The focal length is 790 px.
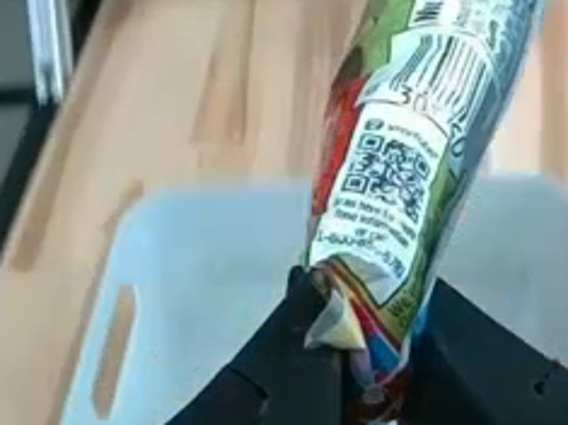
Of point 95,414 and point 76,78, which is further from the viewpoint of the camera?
point 76,78

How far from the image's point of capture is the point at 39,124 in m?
0.512

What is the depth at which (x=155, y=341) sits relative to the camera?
0.364 meters

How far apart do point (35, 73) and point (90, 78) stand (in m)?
0.070

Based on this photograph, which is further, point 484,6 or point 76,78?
point 76,78

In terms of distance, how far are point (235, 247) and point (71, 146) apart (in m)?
0.170

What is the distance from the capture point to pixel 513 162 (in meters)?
0.409

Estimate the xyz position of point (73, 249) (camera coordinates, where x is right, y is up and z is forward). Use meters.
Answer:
(-0.118, -0.021, 0.448)

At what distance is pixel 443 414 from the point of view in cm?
8.0

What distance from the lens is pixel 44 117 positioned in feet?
1.690

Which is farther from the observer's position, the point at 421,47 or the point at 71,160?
the point at 71,160

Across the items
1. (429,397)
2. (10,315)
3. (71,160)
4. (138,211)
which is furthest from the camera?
(71,160)

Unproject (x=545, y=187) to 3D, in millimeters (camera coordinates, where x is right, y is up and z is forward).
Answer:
(102, 10, 305)

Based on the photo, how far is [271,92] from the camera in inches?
18.81

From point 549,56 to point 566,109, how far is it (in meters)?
0.040

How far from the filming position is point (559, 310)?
33.6 centimetres

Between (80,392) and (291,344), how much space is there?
24.9cm

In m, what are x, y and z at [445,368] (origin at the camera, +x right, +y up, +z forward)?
(0.016, -0.015, 0.078)

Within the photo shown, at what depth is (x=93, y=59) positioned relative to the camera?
1.753ft

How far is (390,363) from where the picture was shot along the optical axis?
3.42 inches

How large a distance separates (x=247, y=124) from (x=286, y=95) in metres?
0.030

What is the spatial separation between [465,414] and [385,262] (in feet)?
0.072

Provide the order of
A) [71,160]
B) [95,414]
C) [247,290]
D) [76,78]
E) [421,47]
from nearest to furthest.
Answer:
[421,47] < [95,414] < [247,290] < [71,160] < [76,78]
